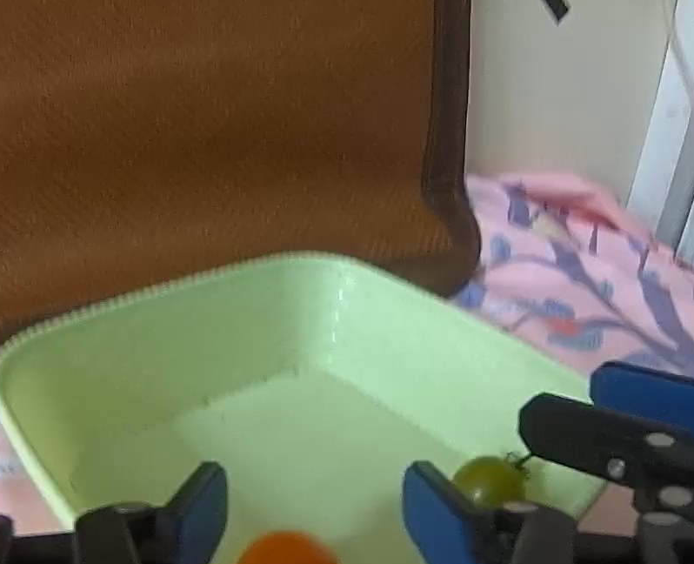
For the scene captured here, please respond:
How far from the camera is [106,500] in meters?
0.204

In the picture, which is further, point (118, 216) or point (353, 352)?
point (118, 216)

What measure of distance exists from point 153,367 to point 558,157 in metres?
0.402

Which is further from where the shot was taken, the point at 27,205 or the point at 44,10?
the point at 27,205

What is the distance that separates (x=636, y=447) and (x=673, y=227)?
19.16 inches

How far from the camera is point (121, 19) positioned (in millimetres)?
299

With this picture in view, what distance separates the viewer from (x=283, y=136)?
14.48 inches

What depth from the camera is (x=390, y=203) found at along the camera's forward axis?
1.375 feet

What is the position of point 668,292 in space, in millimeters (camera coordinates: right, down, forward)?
(214, 4, 395)

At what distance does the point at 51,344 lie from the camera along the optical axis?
203mm

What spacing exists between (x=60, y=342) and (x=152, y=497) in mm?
63

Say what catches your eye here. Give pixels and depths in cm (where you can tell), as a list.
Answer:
- green tray [101, 327]: 21.7 cm
- green tomato [490, 478]

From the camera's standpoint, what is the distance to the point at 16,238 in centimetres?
32.1

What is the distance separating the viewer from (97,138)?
320 millimetres

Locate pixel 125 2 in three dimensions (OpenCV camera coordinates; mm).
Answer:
(-111, -144, 296)

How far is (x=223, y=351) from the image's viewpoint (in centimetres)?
25.8

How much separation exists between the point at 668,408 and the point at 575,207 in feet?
1.136

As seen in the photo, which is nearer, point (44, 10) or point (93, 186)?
point (44, 10)
